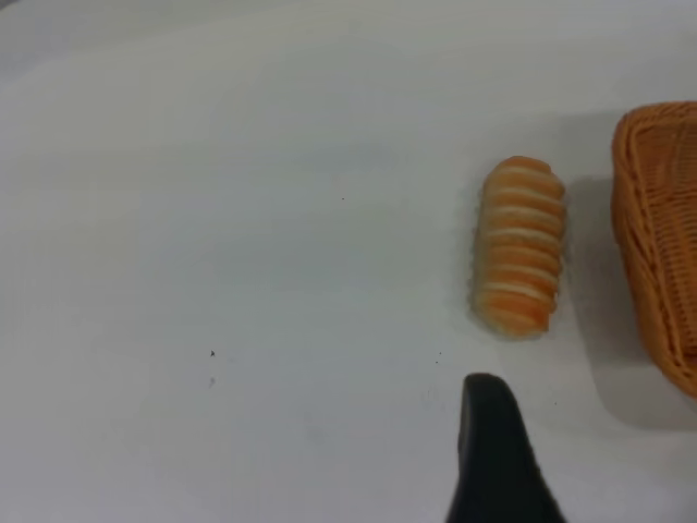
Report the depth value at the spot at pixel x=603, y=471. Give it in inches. approximately 18.5 inches
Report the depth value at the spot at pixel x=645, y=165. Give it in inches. approximately 19.6 inches
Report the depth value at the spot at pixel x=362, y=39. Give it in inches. approximately 24.4 inches
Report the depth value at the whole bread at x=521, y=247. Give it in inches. approximately 19.3 inches
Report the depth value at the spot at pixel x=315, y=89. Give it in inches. approximately 23.4 inches
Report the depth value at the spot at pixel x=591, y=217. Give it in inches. approximately 21.7 inches
